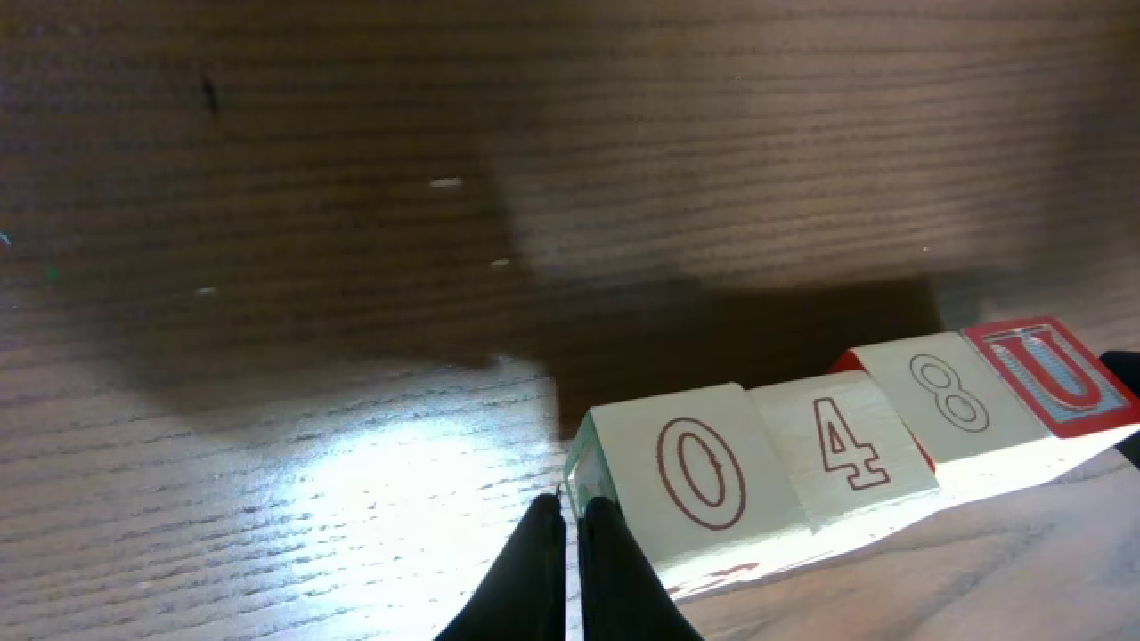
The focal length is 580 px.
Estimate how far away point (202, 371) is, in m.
0.101
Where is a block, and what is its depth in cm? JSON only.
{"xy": [670, 453], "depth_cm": 9.2}
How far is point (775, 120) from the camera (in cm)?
12.3
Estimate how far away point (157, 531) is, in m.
0.106
